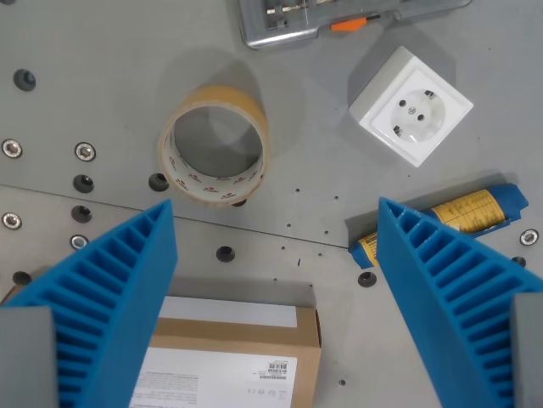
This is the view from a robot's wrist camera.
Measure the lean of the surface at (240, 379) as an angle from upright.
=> 89 degrees.
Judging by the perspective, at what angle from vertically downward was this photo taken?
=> 25 degrees.
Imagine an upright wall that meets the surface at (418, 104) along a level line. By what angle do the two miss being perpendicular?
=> 13 degrees.
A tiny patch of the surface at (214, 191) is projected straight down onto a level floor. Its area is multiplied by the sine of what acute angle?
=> 0 degrees.
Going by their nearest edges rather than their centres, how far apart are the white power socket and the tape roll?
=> 6.6 centimeters.
